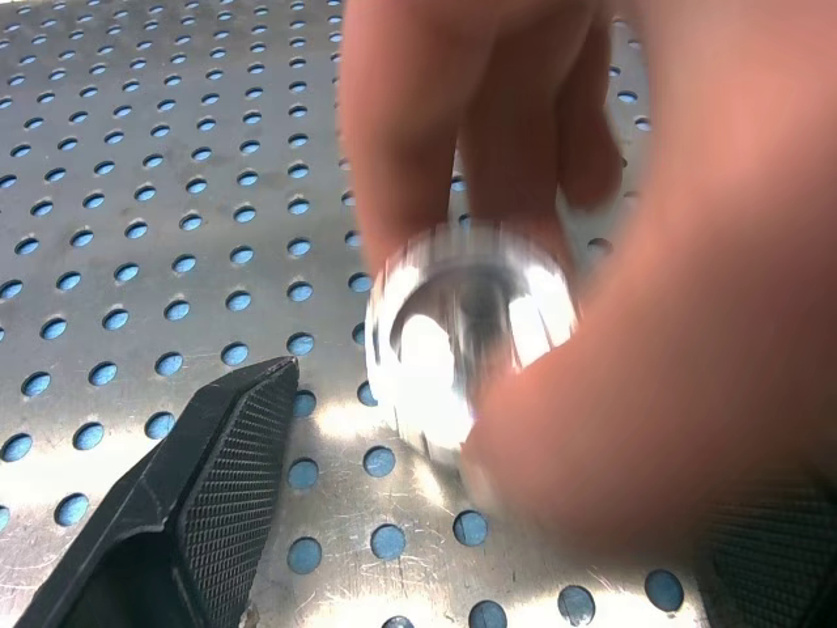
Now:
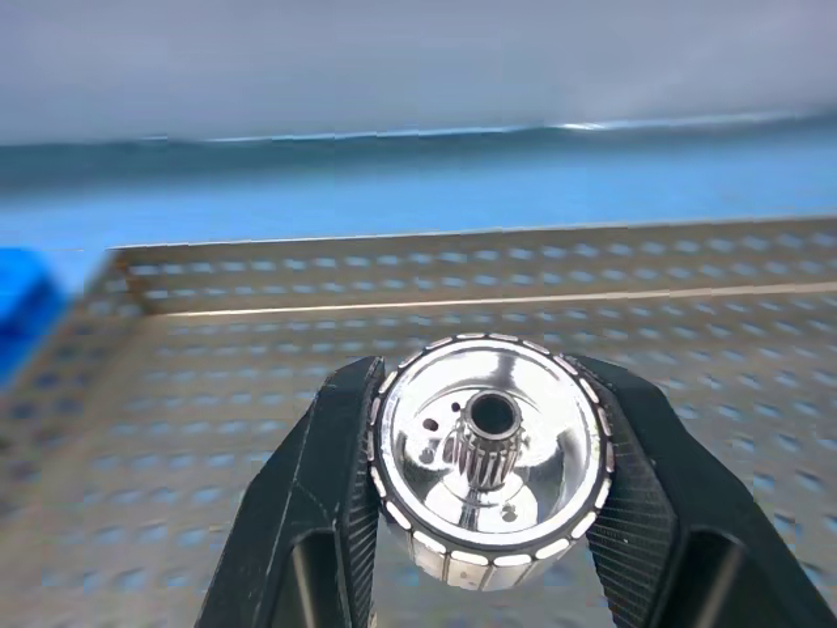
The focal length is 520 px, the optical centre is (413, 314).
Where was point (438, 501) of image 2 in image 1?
moved
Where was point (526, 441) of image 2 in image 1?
moved
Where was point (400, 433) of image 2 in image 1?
moved
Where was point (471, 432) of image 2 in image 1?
moved
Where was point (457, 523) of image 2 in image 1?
moved
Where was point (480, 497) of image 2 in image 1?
moved
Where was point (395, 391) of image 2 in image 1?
moved
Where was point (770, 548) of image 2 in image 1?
on the gripper
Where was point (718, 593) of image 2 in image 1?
on the gripper
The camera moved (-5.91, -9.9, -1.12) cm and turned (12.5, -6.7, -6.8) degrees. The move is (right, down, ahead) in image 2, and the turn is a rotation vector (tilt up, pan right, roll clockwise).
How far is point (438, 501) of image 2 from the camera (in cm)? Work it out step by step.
In image 1: it moved, so can't triangulate
Depth ~ 7.6 cm
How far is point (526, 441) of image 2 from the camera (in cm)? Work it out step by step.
In image 1: it moved, so can't triangulate
Depth ~ 8.1 cm
